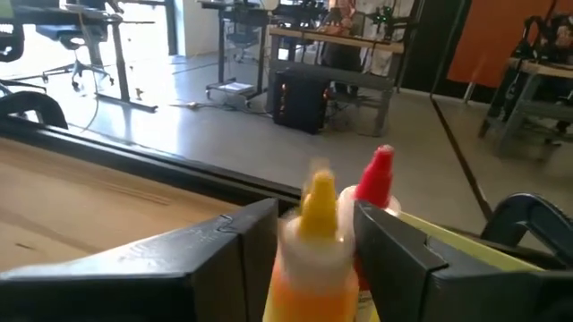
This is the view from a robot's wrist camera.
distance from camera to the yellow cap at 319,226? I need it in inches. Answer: 3.8
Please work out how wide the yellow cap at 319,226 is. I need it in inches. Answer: 0.4
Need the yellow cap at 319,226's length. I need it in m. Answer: 0.022
